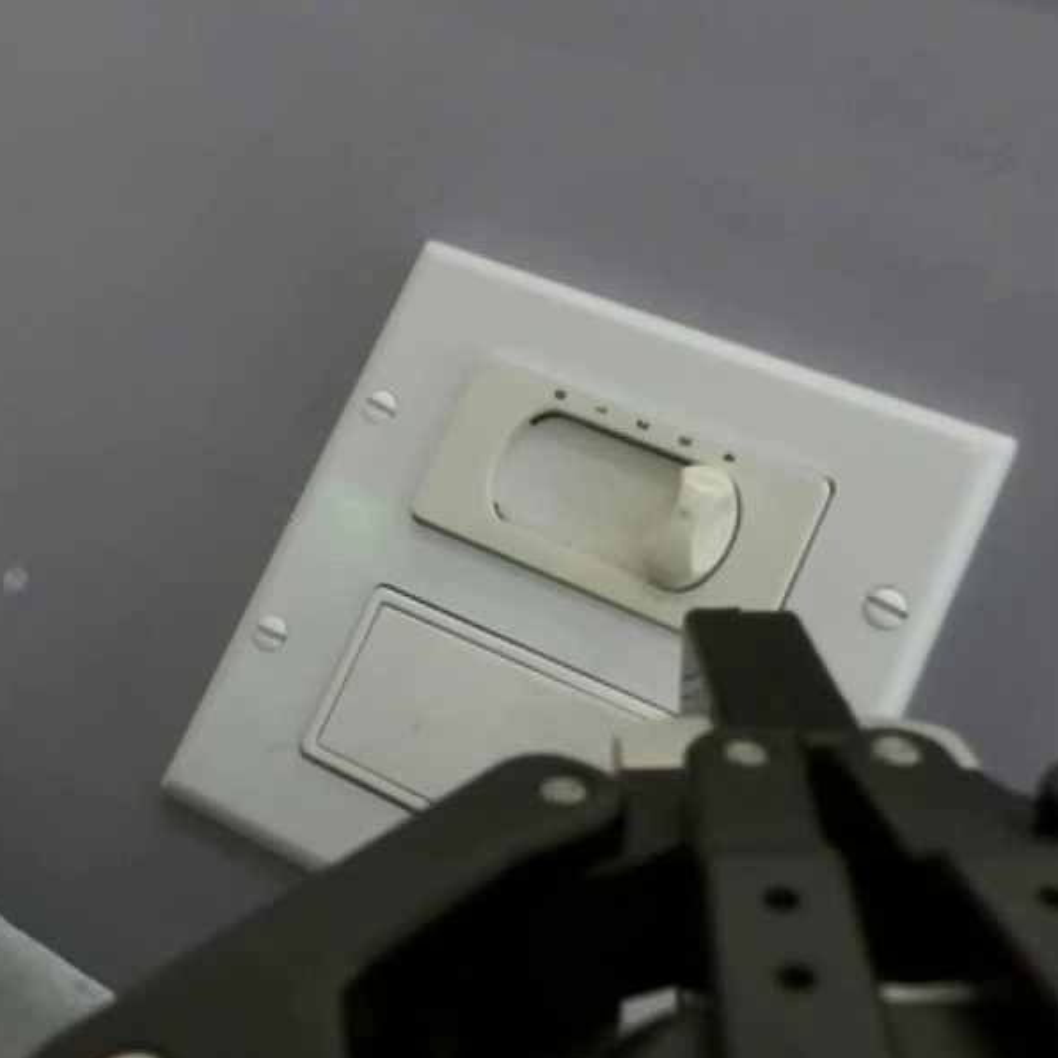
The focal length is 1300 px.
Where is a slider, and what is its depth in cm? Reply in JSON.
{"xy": [693, 526], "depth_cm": 20.9}
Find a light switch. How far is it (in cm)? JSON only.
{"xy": [538, 613], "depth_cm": 21.9}
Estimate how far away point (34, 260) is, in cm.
27.2
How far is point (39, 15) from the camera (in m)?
0.29
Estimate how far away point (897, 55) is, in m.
0.23
